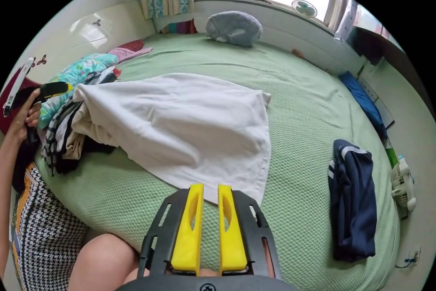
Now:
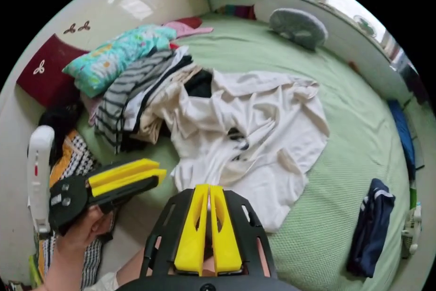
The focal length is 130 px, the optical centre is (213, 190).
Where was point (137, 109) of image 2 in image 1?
[64, 131]
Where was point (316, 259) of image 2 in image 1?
[279, 258]
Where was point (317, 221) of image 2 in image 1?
[263, 205]
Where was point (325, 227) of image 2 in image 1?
[280, 212]
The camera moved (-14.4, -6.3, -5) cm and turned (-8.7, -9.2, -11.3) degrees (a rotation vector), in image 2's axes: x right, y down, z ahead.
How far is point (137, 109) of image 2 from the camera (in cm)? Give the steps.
In image 1: (64, 131)
Lens distortion: too large to triangulate
Depth by eye: about 27.3 cm
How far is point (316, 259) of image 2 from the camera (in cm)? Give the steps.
In image 1: (279, 258)
Lens distortion: too large to triangulate
Depth by eye: about 25.1 cm
